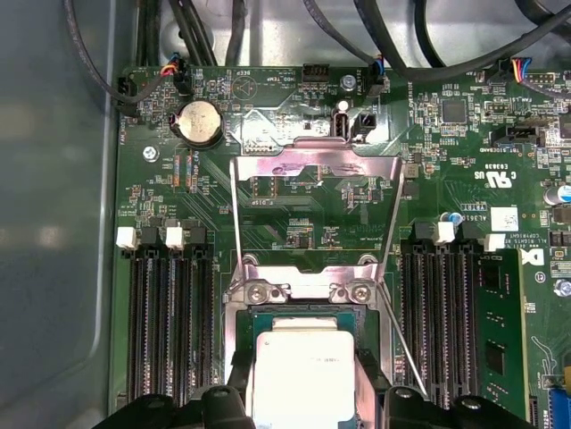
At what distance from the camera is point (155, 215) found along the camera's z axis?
166mm

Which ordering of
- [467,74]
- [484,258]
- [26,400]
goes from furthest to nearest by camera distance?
1. [467,74]
2. [484,258]
3. [26,400]

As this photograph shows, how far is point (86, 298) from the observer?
146 mm

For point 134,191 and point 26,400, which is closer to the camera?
point 26,400

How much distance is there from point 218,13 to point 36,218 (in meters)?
0.14

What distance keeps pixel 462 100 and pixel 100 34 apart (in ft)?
0.56

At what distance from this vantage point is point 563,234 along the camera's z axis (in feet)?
0.55

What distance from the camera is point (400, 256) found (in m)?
0.16

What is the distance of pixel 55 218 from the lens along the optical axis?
0.13 m

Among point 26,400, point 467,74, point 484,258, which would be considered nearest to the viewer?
point 26,400

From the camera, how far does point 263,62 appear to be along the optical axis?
18.8 centimetres

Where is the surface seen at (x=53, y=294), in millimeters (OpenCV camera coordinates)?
(-82, 27, 125)

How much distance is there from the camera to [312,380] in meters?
0.15

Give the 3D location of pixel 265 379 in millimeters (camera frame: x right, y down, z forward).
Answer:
(-8, 68, 150)

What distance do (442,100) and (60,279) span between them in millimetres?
184

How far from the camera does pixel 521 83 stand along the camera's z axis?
6.06 inches

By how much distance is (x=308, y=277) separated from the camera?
16.4cm

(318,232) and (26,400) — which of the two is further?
(318,232)

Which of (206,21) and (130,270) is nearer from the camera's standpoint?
(130,270)

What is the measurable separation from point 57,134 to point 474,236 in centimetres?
16.8

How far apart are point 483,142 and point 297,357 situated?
0.440 ft

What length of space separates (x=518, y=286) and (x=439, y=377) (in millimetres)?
56

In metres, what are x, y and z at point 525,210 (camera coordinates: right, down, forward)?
(0.116, -0.004, 0.168)
